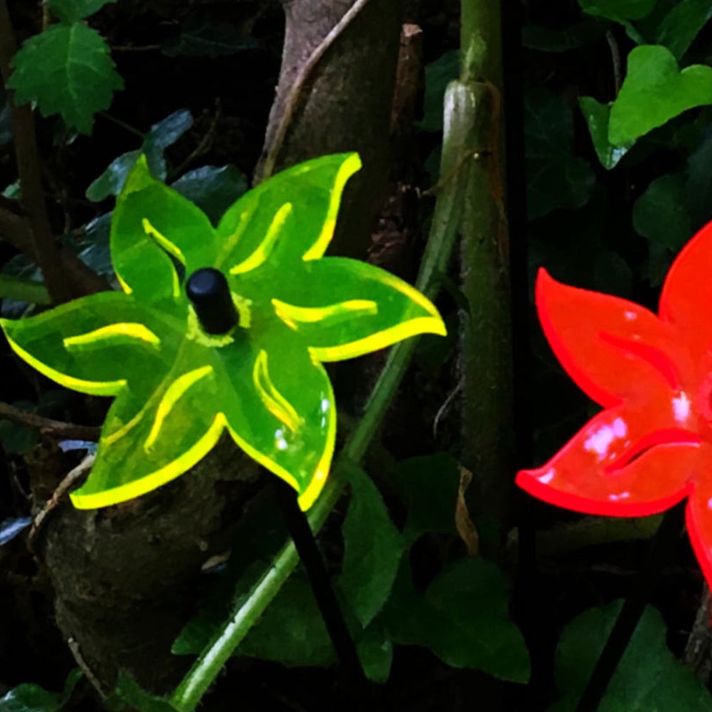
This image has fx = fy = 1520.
Measured across, the green acrylic flower ornament near (219, 333) comes to 3.5 inches.
For the flower petal near (615, 468), the width is 0.9 inches.
The vector from the green acrylic flower ornament near (219, 333) to the flower petal near (615, 468) has a length of 3.7 inches.
The longest visible dimension of the flower petal near (615, 468) is 1.6 inches.
From the look of it, the flower petal near (615, 468) is 13.2 inches from the camera.
The distance between the camera and the black metal stake near (612, 655) comes out to 16.0 inches.
The camera is separated from the green acrylic flower ornament near (219, 333) by 13.6 inches.
